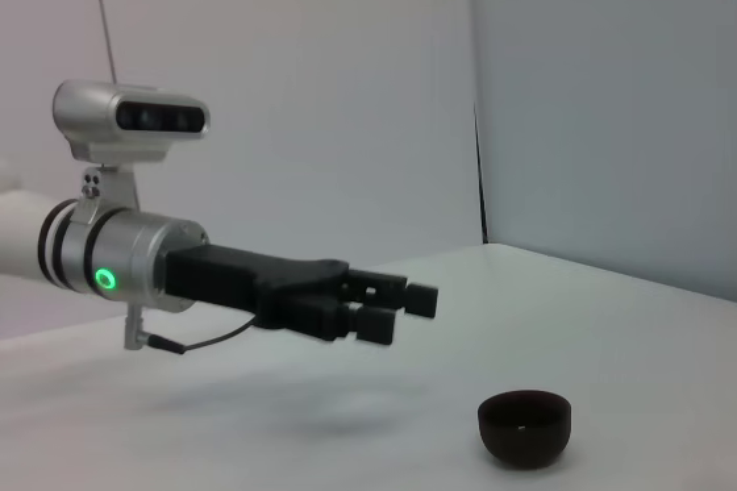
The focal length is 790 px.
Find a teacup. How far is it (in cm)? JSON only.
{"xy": [525, 425], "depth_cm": 45.1}
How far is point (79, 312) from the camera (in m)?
0.786
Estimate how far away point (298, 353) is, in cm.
64.8
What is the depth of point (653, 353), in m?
0.582
